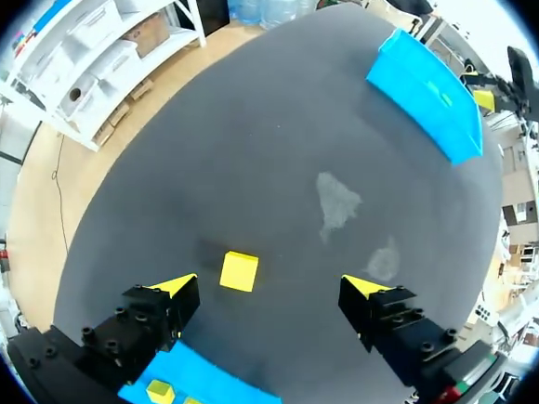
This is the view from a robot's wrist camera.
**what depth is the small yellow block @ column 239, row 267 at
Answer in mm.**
169 millimeters

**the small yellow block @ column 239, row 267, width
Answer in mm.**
29 millimeters

